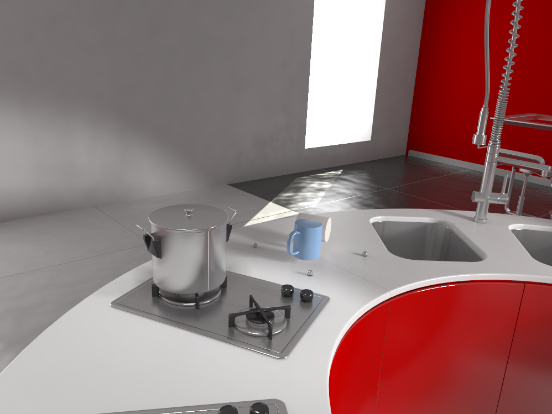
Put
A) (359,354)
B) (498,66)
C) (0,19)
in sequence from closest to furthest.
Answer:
(359,354), (0,19), (498,66)

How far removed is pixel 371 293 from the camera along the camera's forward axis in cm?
128

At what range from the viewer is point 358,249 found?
5.11 ft

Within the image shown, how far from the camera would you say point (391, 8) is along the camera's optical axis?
6.55 metres

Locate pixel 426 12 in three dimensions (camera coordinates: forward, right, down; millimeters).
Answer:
(7005, 2137, -2763)

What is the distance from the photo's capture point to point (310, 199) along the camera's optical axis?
5.10 meters

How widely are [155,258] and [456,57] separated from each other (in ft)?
21.8

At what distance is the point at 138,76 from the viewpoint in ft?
14.8

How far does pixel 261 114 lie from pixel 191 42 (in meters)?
1.17

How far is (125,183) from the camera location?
4.72m

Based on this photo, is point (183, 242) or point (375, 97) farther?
point (375, 97)

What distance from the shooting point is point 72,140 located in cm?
428

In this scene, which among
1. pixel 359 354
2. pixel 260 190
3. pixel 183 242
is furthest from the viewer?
pixel 260 190

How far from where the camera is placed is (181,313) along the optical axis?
3.70 feet

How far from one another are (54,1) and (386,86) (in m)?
4.49

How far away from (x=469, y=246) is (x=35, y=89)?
3655 mm

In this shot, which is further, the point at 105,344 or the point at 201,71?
the point at 201,71

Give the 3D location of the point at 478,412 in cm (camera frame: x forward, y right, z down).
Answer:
(158, 65, 66)

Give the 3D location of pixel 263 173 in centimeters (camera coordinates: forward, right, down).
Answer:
(583, -15, -40)

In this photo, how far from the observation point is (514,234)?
6.18 feet

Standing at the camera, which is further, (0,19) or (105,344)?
(0,19)

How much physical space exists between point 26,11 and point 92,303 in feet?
11.5

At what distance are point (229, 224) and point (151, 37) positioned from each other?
3.79 meters
